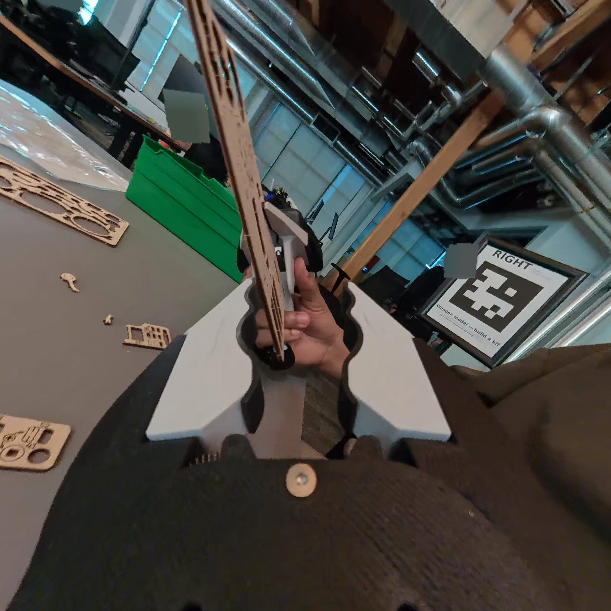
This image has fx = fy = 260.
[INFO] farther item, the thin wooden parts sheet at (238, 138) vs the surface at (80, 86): the surface at (80, 86)
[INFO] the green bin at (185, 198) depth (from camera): 0.4 m
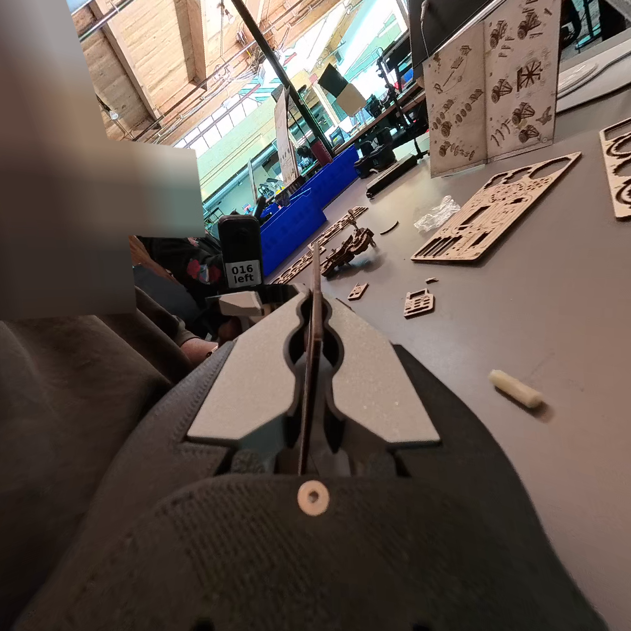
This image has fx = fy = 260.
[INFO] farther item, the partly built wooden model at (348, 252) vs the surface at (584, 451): the partly built wooden model at (348, 252)
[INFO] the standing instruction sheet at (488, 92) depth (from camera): 0.4 m
